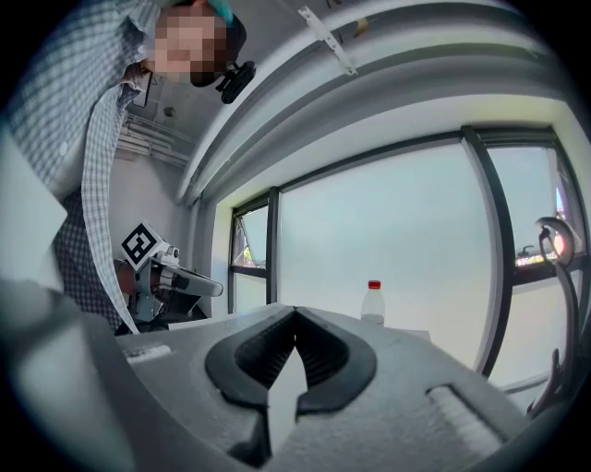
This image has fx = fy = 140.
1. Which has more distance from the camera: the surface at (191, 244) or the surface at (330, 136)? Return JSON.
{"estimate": "surface at (191, 244)"}
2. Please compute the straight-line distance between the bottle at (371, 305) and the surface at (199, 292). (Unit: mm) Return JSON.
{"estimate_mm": 363}
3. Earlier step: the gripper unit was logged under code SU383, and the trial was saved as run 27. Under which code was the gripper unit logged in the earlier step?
Code SU383
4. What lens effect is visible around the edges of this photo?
The view is curved like a fisheye lens, with dark corners.
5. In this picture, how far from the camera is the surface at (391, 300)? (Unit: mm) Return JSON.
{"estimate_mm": 709}
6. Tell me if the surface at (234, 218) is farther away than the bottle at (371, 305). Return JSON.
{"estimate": true}
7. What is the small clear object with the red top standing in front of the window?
It is a clear bottle with a red cap.
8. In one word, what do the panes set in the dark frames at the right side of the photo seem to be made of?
Glass
